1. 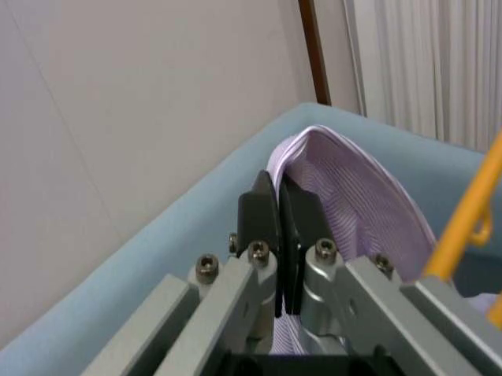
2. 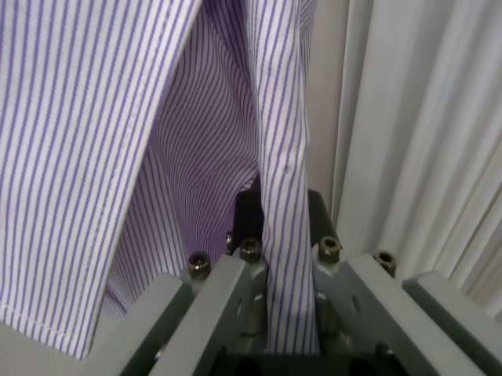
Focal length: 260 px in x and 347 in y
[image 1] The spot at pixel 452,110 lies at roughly 102 cm from the camera.
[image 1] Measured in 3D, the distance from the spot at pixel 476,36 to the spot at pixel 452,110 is 21 cm.
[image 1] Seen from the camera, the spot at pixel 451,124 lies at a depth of 104 cm.
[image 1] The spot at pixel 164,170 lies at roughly 60 cm from the camera.
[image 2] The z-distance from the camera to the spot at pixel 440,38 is 37 cm.
